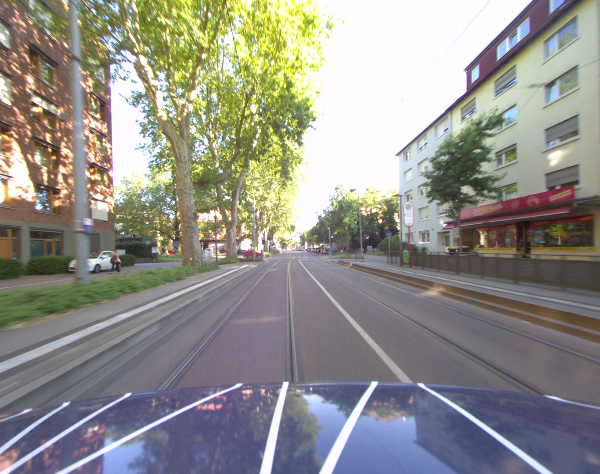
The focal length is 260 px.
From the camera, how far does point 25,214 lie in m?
15.6

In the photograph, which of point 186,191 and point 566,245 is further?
point 566,245

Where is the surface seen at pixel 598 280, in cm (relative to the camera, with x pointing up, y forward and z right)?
(-103, 647, 692)

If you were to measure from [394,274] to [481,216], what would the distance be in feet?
47.4

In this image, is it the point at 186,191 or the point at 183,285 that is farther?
the point at 186,191

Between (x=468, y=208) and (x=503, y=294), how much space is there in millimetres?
20643

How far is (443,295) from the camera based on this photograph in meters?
8.15

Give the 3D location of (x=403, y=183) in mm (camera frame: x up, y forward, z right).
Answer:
(7316, 37808, 14205)

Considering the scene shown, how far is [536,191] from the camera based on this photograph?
18.4 m

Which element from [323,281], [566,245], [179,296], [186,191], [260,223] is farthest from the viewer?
[260,223]

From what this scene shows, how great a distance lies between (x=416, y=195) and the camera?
34232mm

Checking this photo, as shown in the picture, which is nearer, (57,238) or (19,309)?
(19,309)

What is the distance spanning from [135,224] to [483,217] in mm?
67576

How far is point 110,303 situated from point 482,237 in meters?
30.1

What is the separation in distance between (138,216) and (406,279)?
6167 cm

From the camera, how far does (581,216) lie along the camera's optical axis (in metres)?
15.7

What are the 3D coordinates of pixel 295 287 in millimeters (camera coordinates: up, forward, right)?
(-2165, 11008, -245)

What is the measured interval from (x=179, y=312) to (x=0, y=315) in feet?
9.63

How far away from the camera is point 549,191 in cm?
1780

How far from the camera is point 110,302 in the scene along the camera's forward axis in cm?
647

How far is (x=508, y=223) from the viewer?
1895 cm

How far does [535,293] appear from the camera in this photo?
774 centimetres

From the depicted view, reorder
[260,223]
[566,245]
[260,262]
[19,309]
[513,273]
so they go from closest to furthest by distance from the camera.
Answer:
[19,309], [513,273], [566,245], [260,262], [260,223]
